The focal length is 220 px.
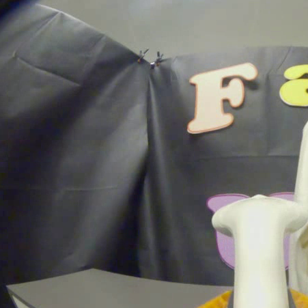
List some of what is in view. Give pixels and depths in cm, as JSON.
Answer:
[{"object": "white garment steamer", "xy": [259, 285], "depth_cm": 9.3}]

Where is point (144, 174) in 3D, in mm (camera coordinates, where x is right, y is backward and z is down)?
(-31, -783, 78)

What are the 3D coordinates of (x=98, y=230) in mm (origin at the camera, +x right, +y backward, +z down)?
(-182, -622, 234)

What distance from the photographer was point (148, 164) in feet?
2.628

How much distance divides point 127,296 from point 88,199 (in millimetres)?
354

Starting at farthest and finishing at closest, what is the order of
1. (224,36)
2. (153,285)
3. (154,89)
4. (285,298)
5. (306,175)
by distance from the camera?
(224,36), (154,89), (153,285), (306,175), (285,298)

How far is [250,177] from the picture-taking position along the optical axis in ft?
2.142

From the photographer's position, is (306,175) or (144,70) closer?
(306,175)

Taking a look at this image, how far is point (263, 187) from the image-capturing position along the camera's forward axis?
2.034 feet

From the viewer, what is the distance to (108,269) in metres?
0.589

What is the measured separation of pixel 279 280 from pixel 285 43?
266.8 cm

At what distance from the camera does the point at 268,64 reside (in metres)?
0.805

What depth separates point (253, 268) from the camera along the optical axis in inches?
4.13

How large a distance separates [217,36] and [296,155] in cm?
204.1

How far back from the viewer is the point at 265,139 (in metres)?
0.674

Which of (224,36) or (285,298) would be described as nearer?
(285,298)

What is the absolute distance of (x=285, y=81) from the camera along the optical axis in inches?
28.72

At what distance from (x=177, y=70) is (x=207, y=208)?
719 millimetres
